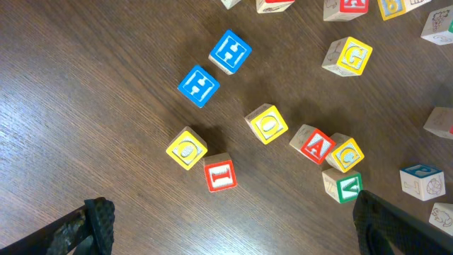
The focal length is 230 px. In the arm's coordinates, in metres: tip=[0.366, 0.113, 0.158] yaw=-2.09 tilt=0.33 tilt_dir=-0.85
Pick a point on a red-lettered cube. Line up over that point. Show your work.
Red-lettered cube: at (219, 168)
Spot straight below the gripper: (208, 137)
Error right in the picture ≈ 0.010 m
Error up in the picture ≈ -0.028 m
Picture right, in the arm's axes = (cos(yaw), sin(yaw)) = (cos(-2.09), sin(-2.09)) = (-0.496, -0.868)
Picture up, in the arm's axes = (-sin(yaw), cos(yaw)) = (0.868, -0.496)
Move = error right · picture right + error up · picture up = 0.010 · (-0.496, -0.868) + (-0.028) · (0.868, -0.496) = (-0.029, 0.005) m
New position = tip + move = (0.366, 0.113) + (-0.029, 0.005) = (0.337, 0.118) m
Length of the move = √((-0.029)² + 0.005²) = 0.029 m
Lined up before moving (within 0.02 m)? 0.029 ≥ 0.02, so no
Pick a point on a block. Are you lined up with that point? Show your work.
Block: at (187, 148)
Spot straight below the gripper: (208, 137)
Error right in the picture ≈ -0.022 m
Error up in the picture ≈ -0.006 m
Picture right, in the arm's axes = (cos(yaw), sin(yaw)) = (cos(-2.09), sin(-2.09)) = (-0.496, -0.868)
Picture up, in the arm's axes = (-sin(yaw), cos(yaw)) = (0.868, -0.496)
Move = error right · picture right + error up · picture up = -0.022 · (-0.496, -0.868) + (-0.006) · (0.868, -0.496) = (0.006, 0.022) m
New position = tip + move = (0.366, 0.113) + (0.006, 0.022) = (0.372, 0.135) m
Length of the move = √(0.006² + 0.022²) = 0.023 m
Lined up (within 0.02 m)? 0.023 ≥ 0.02, so no
